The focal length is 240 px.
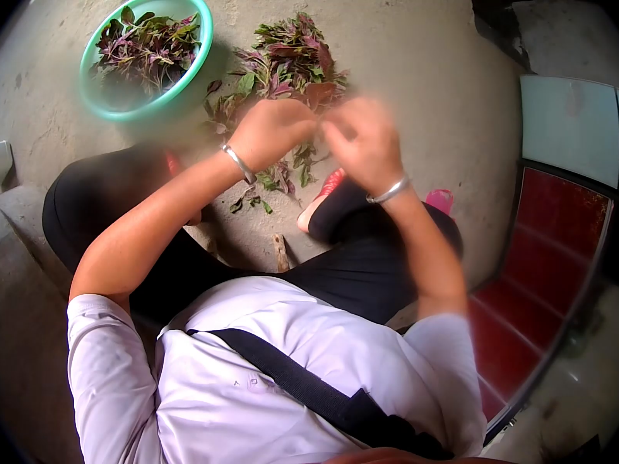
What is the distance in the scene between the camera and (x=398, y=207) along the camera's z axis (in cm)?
24.8

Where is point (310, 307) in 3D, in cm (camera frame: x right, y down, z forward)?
(0.1, 8.5, 25.9)

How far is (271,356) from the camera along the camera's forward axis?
0.184 metres

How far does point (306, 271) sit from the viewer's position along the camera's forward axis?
0.438 m

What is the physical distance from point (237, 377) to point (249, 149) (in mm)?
196

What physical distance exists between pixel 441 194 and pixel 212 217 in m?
0.814

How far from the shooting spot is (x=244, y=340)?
0.637 ft

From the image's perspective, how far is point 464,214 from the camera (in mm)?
983

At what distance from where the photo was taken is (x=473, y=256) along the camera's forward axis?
1.090 meters

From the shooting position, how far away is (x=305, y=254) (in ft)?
2.497

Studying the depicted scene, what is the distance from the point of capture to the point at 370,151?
22.6 centimetres

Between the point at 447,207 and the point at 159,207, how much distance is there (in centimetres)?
98.1

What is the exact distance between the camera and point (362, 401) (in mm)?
147

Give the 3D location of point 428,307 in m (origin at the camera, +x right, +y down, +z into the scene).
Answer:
(0.175, 0.111, 0.305)

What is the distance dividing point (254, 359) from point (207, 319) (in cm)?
10.7

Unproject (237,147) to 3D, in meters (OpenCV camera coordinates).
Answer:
(-0.070, -0.081, 0.211)

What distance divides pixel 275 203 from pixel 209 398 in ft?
1.911
